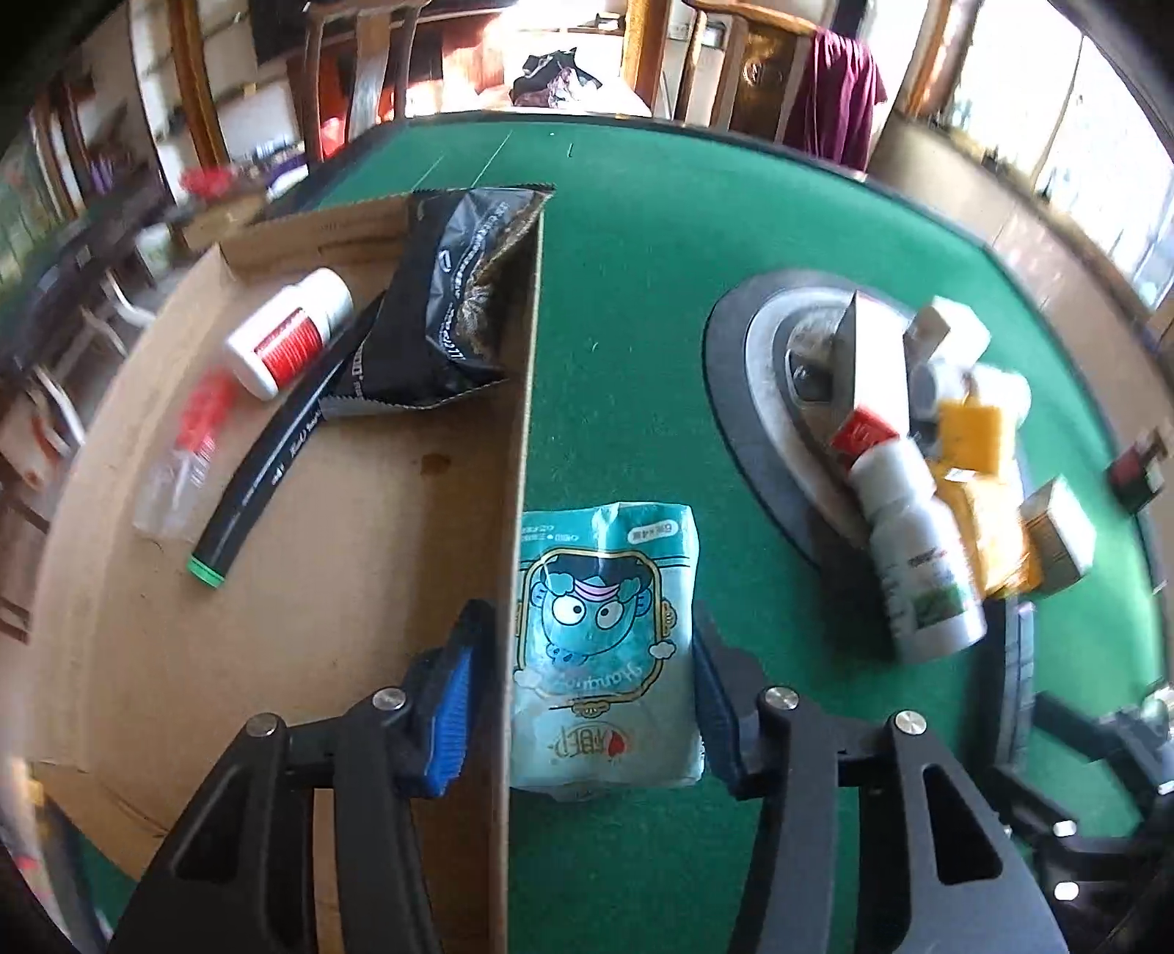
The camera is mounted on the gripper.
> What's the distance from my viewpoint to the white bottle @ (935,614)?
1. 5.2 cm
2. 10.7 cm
2.
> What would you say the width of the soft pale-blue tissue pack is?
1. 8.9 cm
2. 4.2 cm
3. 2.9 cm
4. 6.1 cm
2.
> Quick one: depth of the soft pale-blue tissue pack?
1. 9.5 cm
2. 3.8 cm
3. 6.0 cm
1.
